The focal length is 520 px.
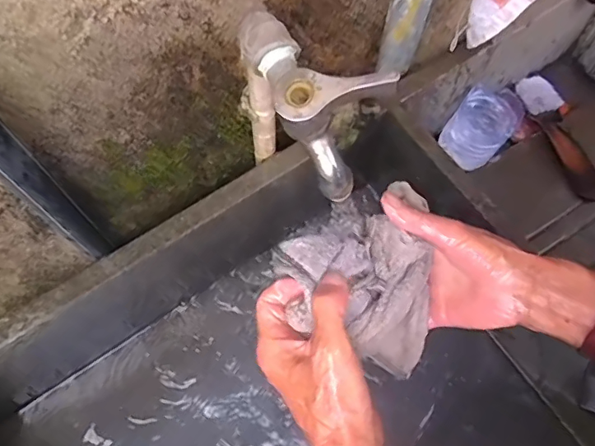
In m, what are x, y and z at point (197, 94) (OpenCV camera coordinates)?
(-0.074, -0.096, 0.393)

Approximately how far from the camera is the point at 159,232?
0.465 m

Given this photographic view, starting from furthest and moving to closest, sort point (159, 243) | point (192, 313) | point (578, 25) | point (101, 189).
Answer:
point (578, 25)
point (192, 313)
point (159, 243)
point (101, 189)

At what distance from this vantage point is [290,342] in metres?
0.345

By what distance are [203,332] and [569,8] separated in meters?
0.575

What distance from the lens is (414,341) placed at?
0.432m

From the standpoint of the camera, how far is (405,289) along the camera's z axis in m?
0.390

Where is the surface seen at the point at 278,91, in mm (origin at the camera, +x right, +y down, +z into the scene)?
(-10, -68, 271)

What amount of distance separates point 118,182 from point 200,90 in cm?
10.2

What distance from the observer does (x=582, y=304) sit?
35.0 centimetres

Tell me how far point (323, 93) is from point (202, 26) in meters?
0.120

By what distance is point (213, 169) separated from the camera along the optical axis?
0.499m

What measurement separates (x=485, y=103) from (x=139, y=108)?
17.08 inches

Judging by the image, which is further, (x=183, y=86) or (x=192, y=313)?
(x=192, y=313)

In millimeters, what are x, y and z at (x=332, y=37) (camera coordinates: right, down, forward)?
(30, -156, 441)

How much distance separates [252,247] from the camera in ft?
2.034

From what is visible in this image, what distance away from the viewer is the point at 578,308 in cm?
35.1

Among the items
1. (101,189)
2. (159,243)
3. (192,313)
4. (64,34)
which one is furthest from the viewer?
(192,313)

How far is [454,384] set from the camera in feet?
1.879

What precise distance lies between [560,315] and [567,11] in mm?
434

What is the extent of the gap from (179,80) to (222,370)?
332 mm

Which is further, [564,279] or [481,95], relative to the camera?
[481,95]
